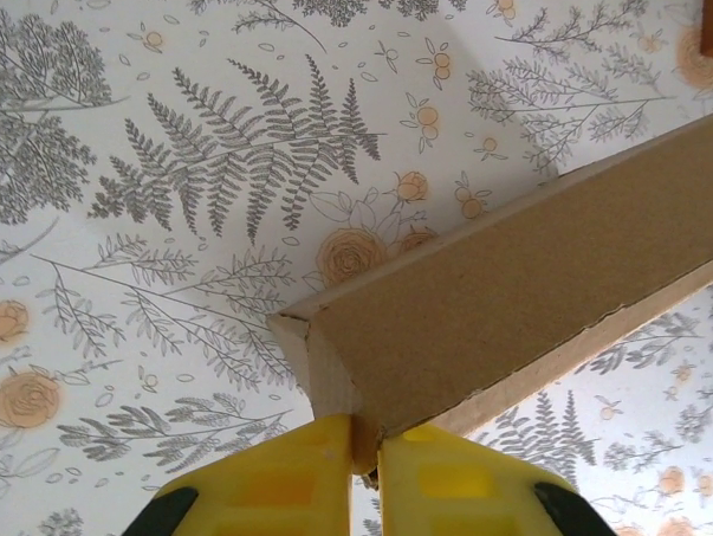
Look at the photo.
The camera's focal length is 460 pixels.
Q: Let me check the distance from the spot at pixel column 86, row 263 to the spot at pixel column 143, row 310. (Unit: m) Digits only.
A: 0.037
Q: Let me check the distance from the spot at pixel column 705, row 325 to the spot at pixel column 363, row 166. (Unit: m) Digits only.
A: 0.256
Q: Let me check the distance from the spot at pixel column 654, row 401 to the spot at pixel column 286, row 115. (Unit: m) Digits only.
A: 0.293
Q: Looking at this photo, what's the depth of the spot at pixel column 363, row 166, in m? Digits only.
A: 0.265
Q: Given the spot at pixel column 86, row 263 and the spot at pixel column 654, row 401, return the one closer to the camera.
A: spot at pixel column 86, row 263
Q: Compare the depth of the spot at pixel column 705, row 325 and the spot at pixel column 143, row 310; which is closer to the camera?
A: spot at pixel column 143, row 310
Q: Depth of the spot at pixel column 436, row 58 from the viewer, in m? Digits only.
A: 0.278
